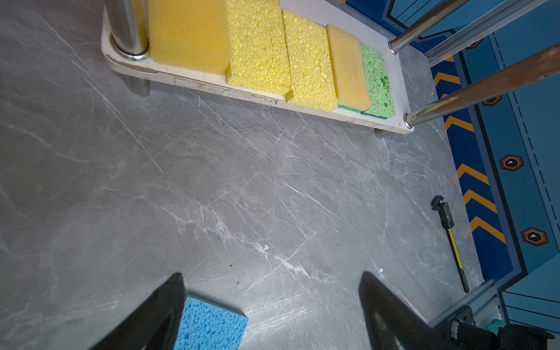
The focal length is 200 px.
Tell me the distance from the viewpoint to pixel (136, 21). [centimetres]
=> 14.7 centimetres
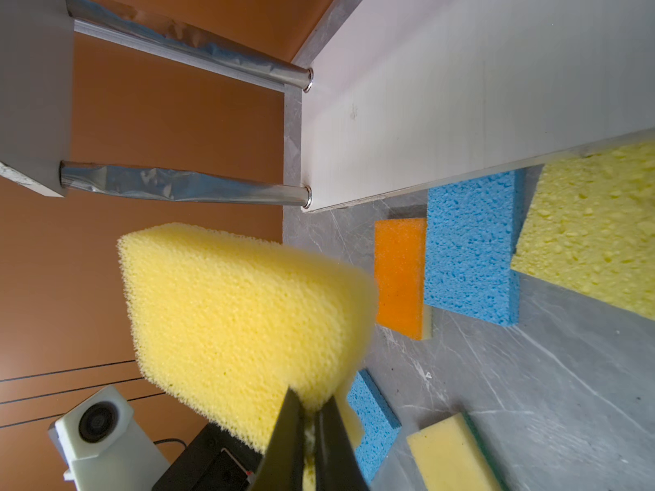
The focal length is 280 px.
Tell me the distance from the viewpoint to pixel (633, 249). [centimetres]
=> 16.4 centimetres
